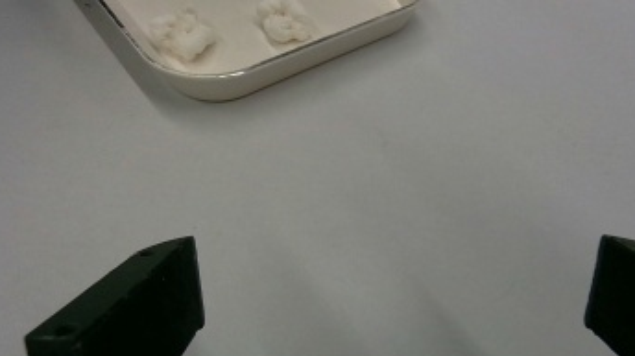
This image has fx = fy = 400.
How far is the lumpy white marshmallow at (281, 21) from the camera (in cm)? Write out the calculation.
Physical span ≈ 2.3 cm
Edges: (263, 21), (311, 21)
Span in pixels = 311 − 263 = 48 px
Distance from the camera = focal length × physical span / span in pixels = 400 × 2.3 / 48 = 19.2 cm
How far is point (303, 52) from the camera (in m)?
0.170
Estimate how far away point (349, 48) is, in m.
0.197
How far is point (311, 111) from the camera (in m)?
0.177
